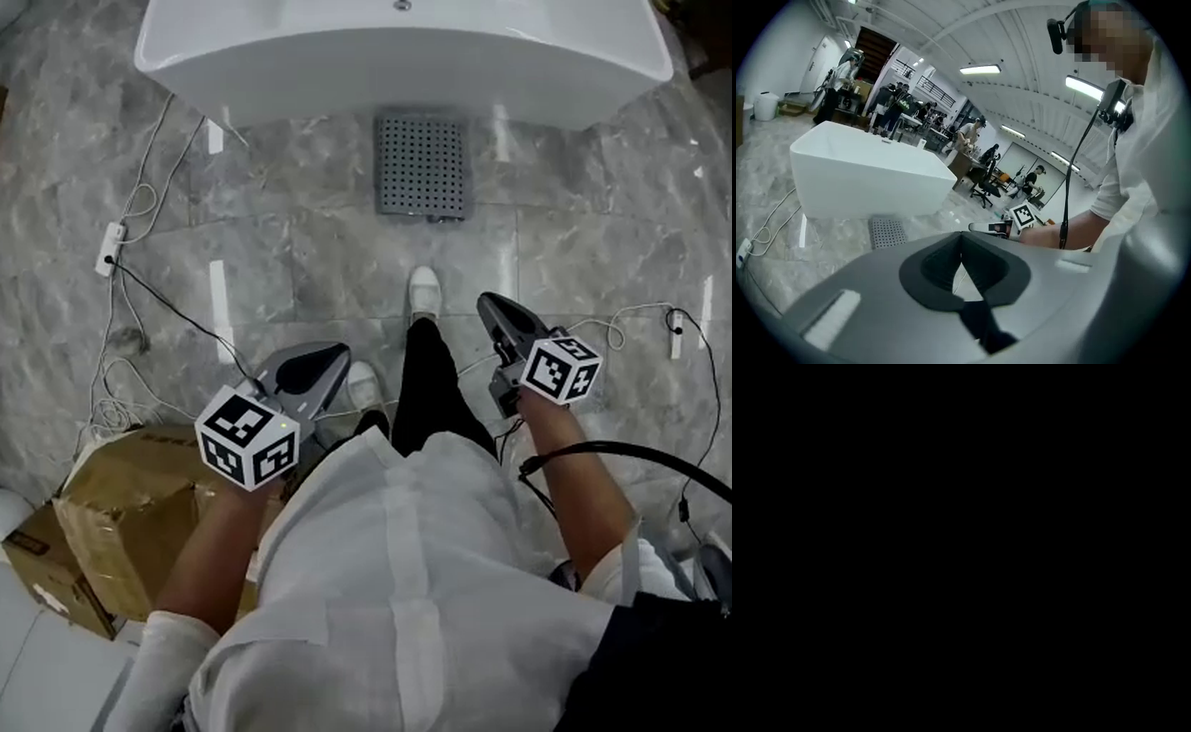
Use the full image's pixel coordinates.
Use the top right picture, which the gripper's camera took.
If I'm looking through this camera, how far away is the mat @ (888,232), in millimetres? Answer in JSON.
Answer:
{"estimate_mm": 753}
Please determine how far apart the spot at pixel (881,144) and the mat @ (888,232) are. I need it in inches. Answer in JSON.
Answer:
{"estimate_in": 32.7}
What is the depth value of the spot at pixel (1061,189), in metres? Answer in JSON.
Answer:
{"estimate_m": 3.959}
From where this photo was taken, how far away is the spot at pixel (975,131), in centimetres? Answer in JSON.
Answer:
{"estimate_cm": 216.9}
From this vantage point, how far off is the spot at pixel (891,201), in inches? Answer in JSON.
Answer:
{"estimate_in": 32.4}
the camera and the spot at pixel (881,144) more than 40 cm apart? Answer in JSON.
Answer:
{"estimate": true}
